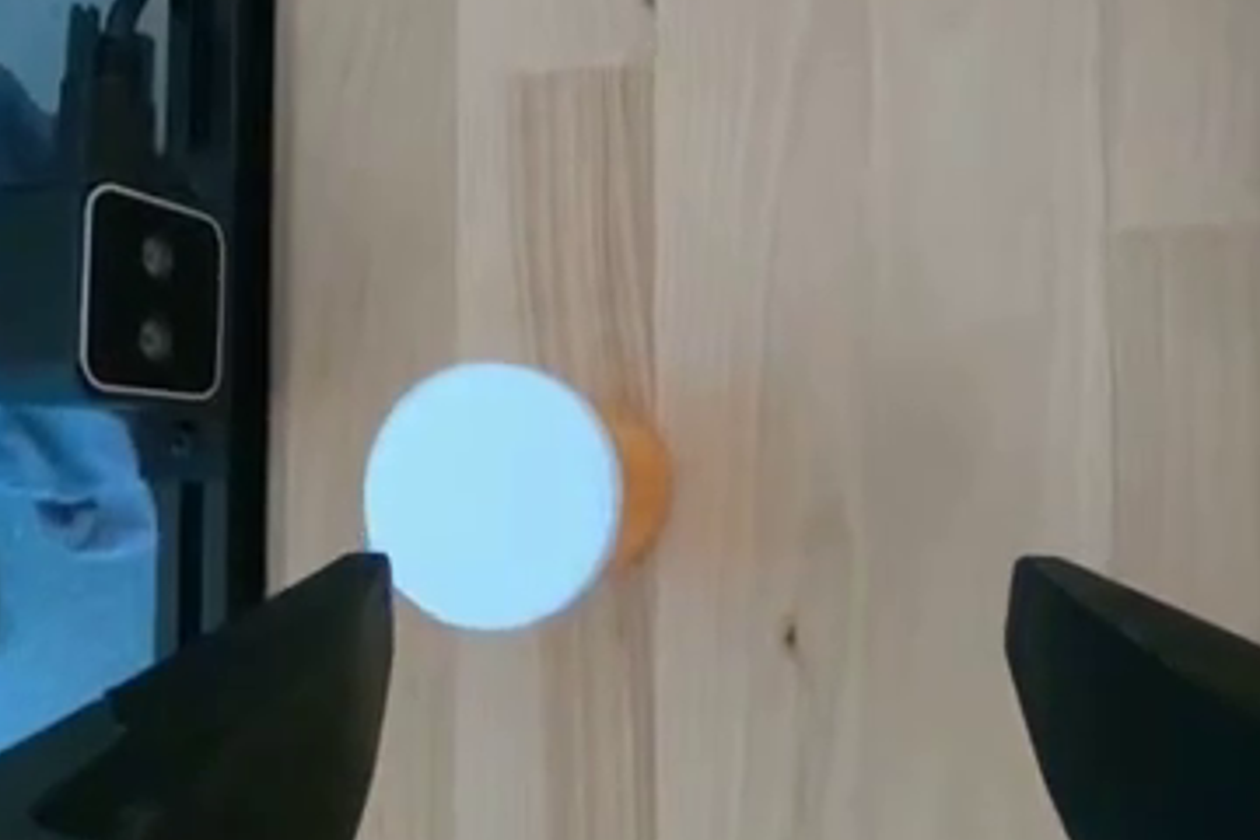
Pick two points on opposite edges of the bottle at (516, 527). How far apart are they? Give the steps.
True size ≈ 4.4 cm
Edge pixels: (516, 365), (516, 628)
Apparent size = 628 − 365 = 263 px
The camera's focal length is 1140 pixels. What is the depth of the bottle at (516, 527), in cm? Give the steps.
Distance = focal length × true size ÷ apparent size = 1140 × 4.4 ÷ 263 = 19.1 cm
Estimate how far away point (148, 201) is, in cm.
24.6
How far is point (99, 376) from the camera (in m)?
0.232
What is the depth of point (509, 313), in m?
0.266
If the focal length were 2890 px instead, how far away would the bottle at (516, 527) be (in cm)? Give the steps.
Distance = focal length × true size ÷ apparent size = 2890 × 4.4 ÷ 263 = 48.3 cm
